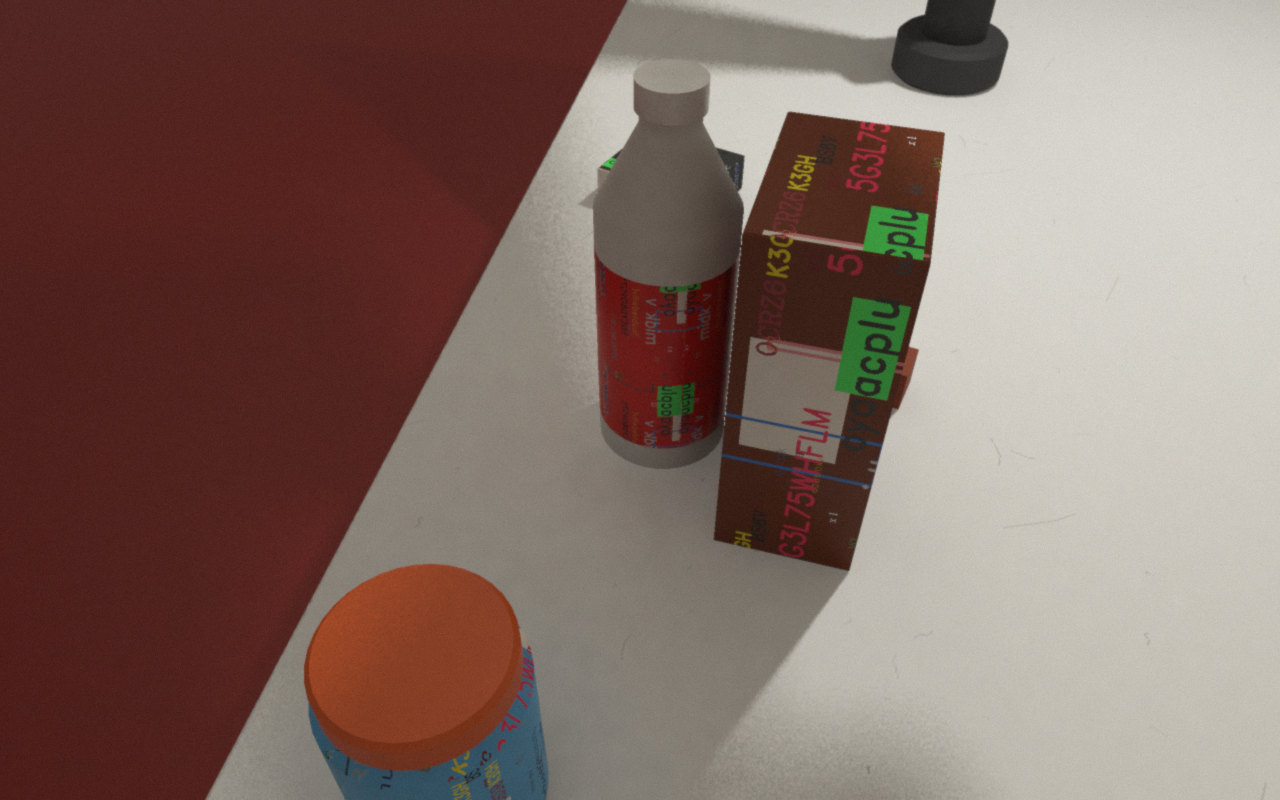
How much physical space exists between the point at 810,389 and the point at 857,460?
0.133 ft

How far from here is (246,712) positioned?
115.1cm

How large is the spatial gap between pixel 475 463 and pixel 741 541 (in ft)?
0.460

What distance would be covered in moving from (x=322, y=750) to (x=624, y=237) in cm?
21.9

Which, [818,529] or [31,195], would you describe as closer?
[818,529]

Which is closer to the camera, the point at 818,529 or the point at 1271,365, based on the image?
the point at 818,529

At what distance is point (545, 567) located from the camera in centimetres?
42.9

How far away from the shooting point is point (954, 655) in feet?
1.304

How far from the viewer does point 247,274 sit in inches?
70.80

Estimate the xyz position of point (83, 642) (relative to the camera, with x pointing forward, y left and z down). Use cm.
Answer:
(122.1, 72.1, 31.4)

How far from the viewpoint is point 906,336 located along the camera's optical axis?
33.2 centimetres

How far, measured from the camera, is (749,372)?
364 millimetres

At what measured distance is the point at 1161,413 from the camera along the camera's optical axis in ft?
1.652

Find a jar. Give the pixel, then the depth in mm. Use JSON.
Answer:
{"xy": [426, 691], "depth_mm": 276}

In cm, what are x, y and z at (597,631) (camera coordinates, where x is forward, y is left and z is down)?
(40.5, 1.8, 10.0)

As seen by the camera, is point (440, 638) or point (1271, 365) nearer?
point (440, 638)

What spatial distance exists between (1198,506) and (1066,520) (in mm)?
68

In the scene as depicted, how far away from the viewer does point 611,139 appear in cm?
71.6
